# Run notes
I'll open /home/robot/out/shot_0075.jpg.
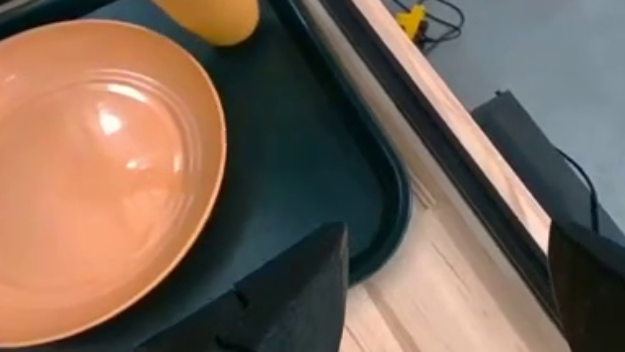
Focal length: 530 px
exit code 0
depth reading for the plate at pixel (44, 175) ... 17.3 in
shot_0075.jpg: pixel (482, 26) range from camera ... 54.7 in
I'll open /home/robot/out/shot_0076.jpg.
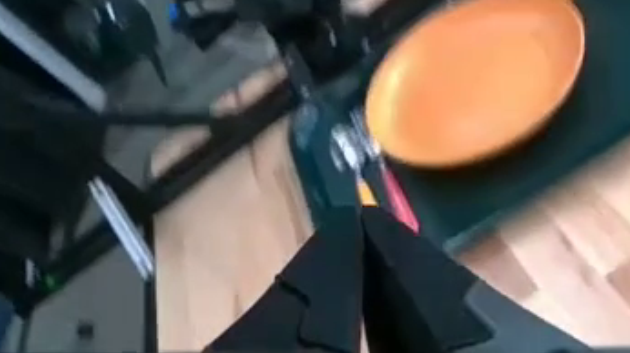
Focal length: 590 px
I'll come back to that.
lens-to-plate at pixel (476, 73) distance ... 25.8 in
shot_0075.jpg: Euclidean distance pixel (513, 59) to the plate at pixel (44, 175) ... 47.4 in
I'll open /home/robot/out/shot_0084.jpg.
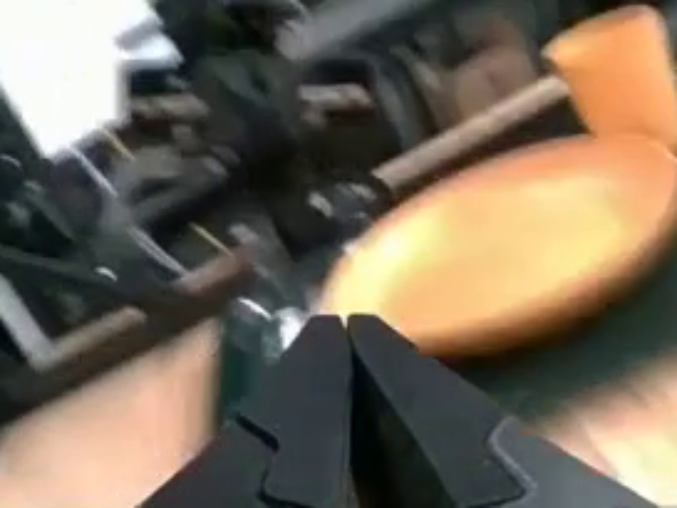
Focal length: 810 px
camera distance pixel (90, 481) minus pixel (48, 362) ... -9.6 in
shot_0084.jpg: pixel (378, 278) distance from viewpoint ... 24.1 in
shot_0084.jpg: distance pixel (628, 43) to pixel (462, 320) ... 9.5 in
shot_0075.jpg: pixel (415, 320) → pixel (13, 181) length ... 12.6 in
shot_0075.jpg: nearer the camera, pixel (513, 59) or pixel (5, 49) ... pixel (5, 49)
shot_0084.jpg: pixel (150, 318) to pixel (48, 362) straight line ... 5.7 in
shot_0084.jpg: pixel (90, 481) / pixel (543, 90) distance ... 24.1 in
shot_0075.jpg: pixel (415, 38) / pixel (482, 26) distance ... 7.8 in
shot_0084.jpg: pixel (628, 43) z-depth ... 22.3 in
